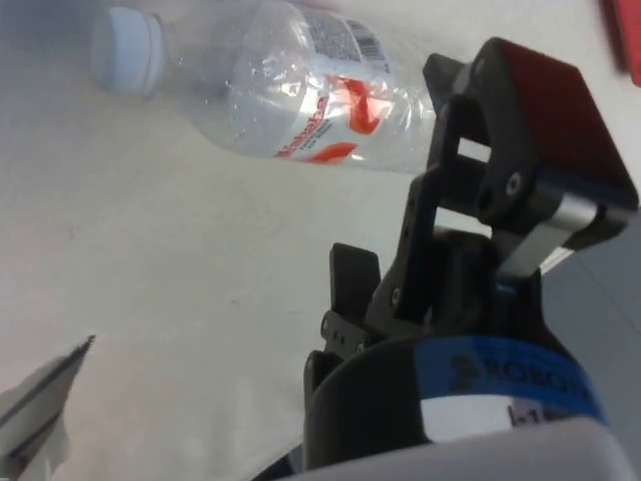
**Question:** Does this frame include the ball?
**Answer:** Nope.

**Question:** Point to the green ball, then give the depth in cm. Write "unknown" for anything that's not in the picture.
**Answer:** unknown

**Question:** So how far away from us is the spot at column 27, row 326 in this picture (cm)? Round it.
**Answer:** 39 centimetres.

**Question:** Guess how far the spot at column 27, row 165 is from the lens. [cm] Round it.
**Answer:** Roughly 30 centimetres from the viewpoint.

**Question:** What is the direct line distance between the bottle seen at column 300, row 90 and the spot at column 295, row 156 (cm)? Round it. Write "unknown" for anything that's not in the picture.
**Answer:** Looks like 4 centimetres.

